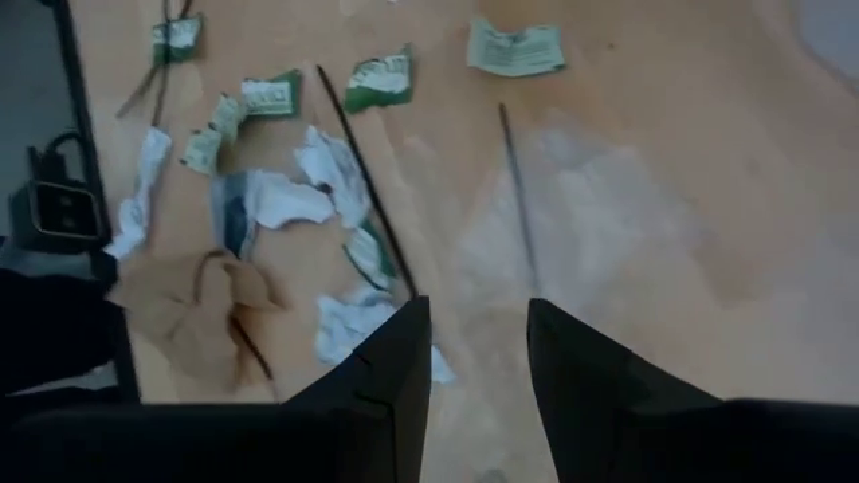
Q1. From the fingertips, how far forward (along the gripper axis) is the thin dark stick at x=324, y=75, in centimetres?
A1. Something like 23.8 centimetres.

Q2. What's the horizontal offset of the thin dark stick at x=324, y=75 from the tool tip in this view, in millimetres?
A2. For the thin dark stick at x=324, y=75: 88 millimetres to the left.

